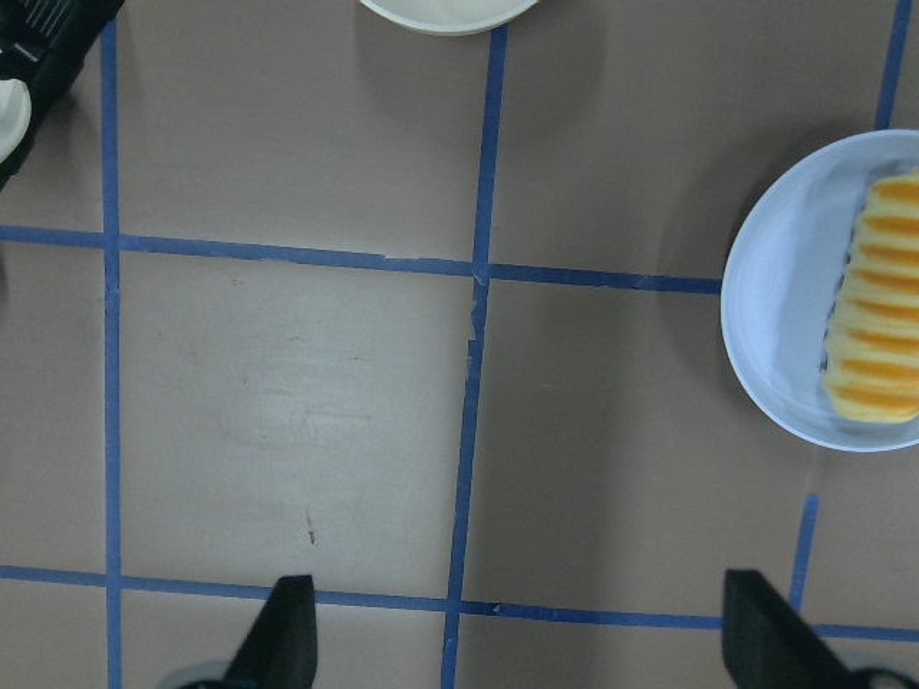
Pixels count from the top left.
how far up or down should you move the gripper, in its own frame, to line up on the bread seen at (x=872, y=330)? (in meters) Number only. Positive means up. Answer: 0.042
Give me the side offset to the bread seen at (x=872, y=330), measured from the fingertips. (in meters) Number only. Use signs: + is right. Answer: 0.233
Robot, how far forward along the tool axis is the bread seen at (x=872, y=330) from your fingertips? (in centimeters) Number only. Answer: 24.3
